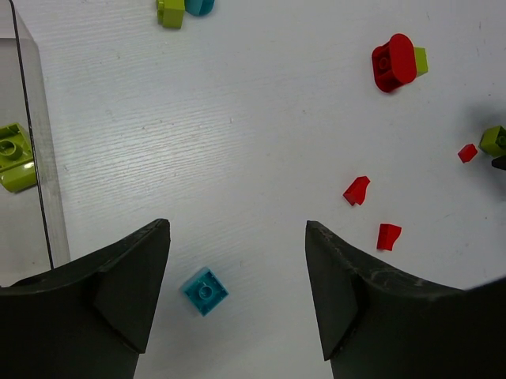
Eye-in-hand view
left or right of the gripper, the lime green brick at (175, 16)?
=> Left
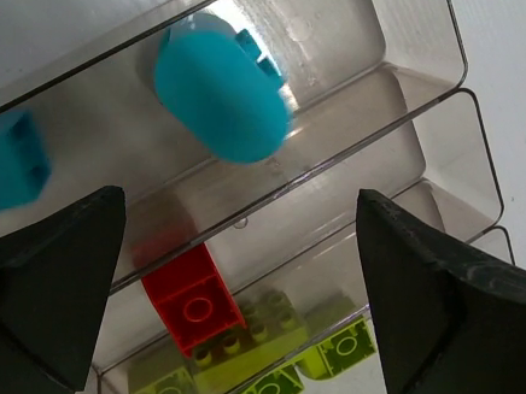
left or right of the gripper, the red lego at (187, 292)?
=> Left
